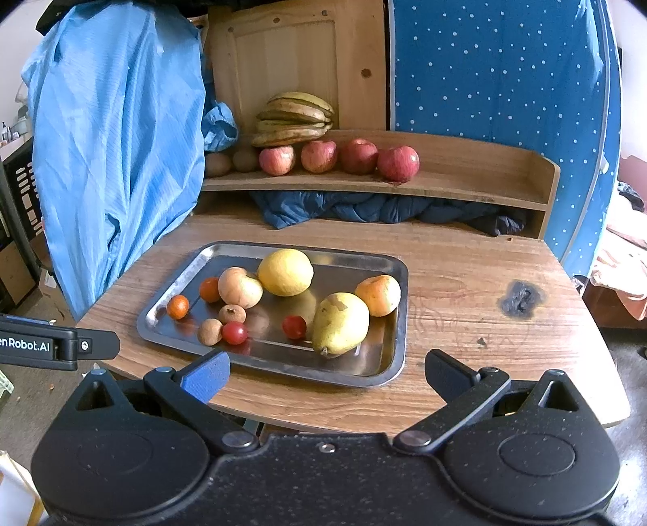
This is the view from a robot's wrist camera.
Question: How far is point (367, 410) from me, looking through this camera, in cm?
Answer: I'd estimate 24.0 cm.

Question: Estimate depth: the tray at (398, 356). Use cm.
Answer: Approximately 26.9 cm.

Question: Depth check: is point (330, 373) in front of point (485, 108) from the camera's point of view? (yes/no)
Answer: yes

